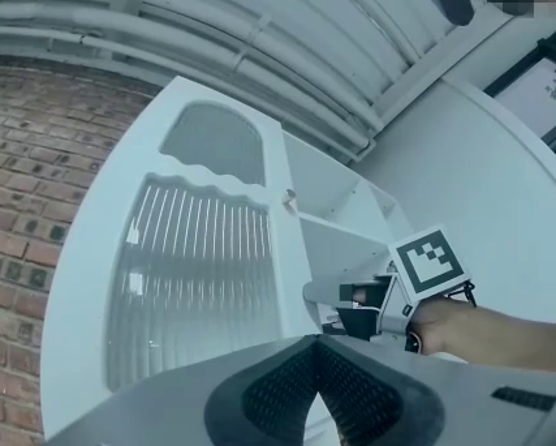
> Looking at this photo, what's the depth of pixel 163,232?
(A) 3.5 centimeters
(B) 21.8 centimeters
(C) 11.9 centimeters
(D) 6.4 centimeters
(B)
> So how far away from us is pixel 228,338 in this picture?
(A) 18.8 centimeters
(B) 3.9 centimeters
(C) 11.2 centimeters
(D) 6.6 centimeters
(A)
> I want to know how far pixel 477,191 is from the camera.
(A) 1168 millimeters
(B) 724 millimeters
(B)
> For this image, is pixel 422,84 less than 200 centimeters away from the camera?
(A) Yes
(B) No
(A)
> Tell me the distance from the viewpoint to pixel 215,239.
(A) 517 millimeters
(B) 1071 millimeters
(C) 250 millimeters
(C)
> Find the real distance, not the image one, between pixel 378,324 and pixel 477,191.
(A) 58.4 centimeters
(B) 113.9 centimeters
(B)
